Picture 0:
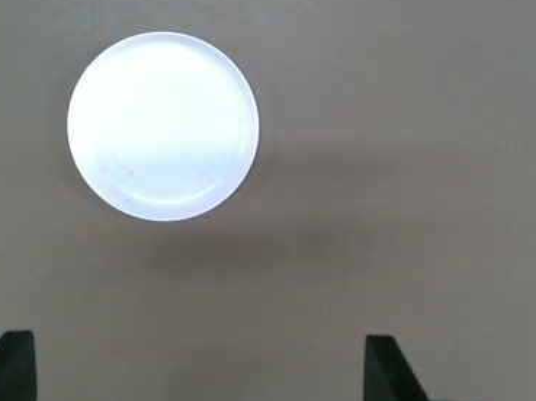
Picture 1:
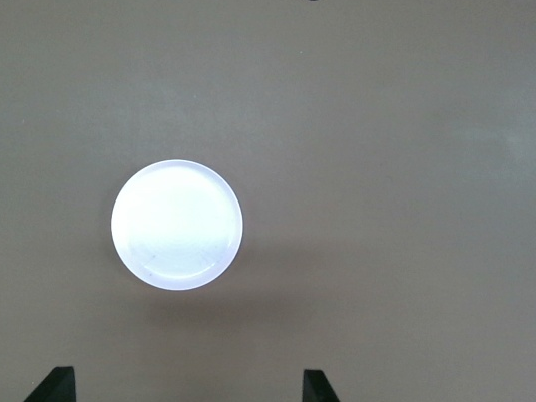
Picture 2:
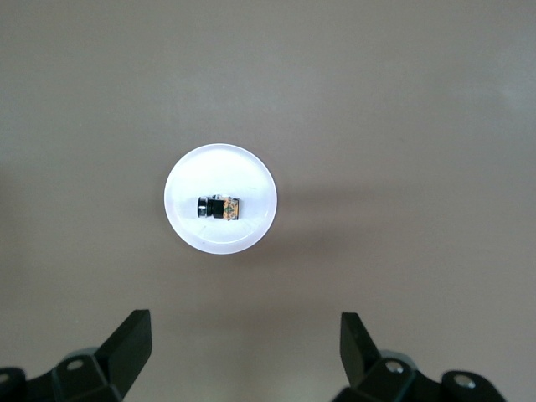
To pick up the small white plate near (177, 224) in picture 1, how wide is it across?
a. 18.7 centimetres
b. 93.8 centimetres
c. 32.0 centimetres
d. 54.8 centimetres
a.
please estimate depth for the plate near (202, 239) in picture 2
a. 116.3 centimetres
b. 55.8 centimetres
b.
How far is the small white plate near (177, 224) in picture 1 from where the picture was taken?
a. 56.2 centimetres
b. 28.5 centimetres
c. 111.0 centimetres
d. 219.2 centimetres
a.
